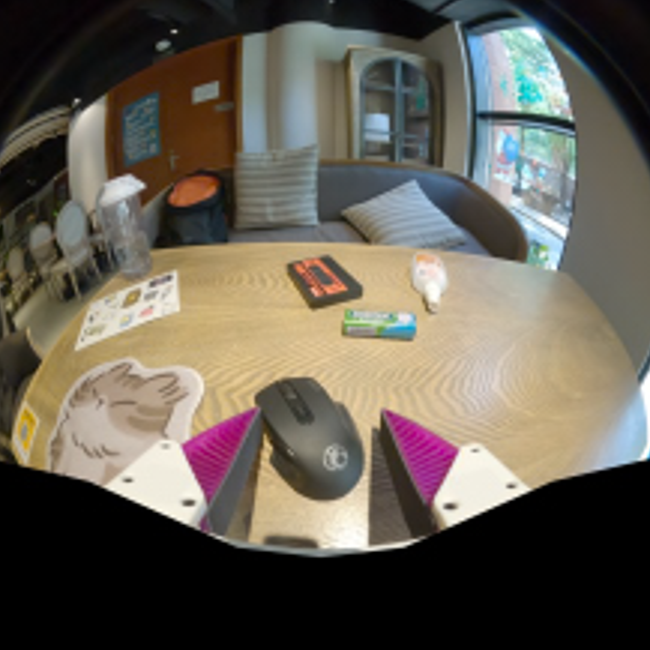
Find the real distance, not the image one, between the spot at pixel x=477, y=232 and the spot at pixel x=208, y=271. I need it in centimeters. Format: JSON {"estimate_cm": 125}
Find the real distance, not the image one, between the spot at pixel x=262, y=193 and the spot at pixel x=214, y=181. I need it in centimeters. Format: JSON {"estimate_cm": 30}
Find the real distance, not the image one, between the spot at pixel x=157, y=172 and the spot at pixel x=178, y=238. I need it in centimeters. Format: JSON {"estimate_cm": 217}
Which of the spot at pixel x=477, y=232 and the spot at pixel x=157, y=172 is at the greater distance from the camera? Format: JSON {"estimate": "spot at pixel x=157, y=172"}
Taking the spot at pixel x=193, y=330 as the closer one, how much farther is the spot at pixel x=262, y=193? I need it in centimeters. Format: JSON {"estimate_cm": 82}
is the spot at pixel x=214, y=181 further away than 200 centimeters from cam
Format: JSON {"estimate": false}
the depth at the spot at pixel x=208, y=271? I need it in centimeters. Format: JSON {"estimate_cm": 45}
